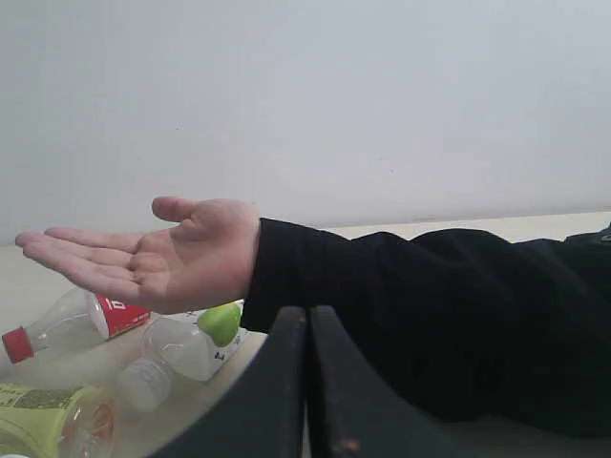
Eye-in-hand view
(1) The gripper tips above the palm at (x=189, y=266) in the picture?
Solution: No.
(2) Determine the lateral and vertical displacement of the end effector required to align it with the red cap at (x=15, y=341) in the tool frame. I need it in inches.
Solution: The in-plane displacement from the gripper axis to the red cap at (x=15, y=341) amounts to 10.6 inches left and 7.9 inches down.
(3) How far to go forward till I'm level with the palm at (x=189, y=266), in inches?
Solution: 6.9 inches along the approach axis.
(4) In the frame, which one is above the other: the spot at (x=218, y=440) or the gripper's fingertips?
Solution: The gripper's fingertips appear above the spot at (x=218, y=440) in the frame.
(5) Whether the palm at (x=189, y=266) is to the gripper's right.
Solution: no
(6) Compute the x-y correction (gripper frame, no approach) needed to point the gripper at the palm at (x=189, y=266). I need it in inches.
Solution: The in-plane displacement from the gripper axis to the palm at (x=189, y=266) amounts to 2.9 inches left and 2.8 inches down.
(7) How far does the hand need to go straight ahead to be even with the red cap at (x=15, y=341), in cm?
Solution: About 28.1 centimetres.
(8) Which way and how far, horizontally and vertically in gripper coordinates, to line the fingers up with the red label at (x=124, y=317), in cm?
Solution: The sideways and vertical offset from the gripper's axis to the red label at (x=124, y=317) is 18.4 centimetres left and 20.6 centimetres down.
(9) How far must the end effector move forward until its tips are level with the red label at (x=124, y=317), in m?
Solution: 0.326 metres from the fingertips.
